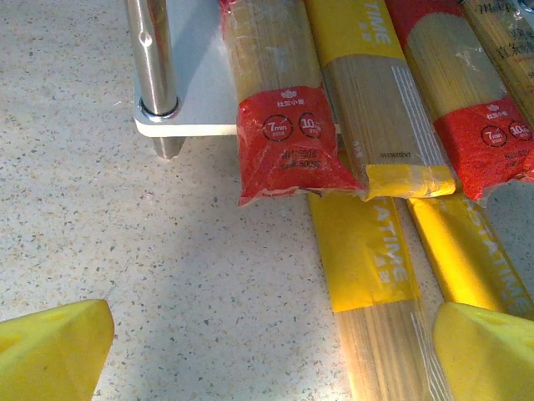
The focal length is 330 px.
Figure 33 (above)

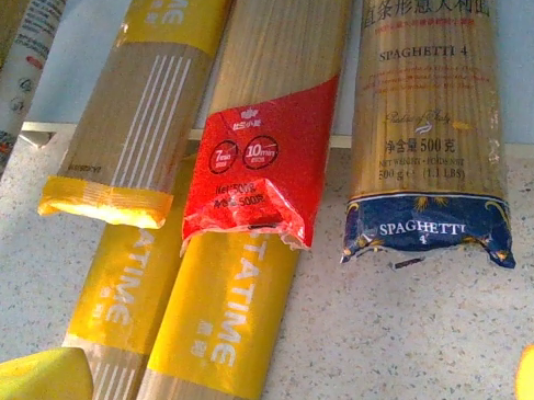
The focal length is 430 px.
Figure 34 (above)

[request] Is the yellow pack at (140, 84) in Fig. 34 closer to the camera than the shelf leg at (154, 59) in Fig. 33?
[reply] no
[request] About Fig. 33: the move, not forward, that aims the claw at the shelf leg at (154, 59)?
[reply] 7.2 centimeters to the left / 6.0 centimeters up
